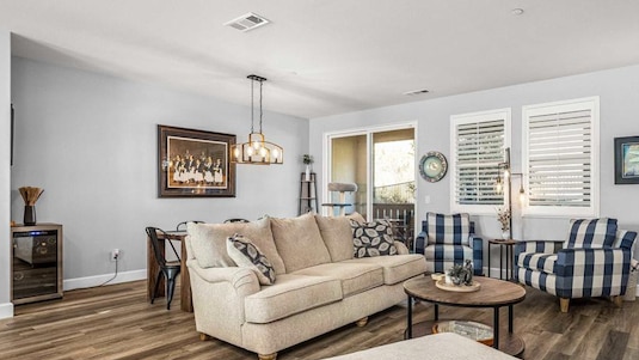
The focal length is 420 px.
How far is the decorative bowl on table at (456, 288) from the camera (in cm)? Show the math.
Edge pixels: (434, 283), (480, 288)
Actual size ≈ 32.0 cm
Size in the image = √((480 - 434)² + (288 - 283)²) = 46 px
Distance from the camera = focal length × actual size / size in the image = 420 × 32.0 / 46 = 292.2 cm
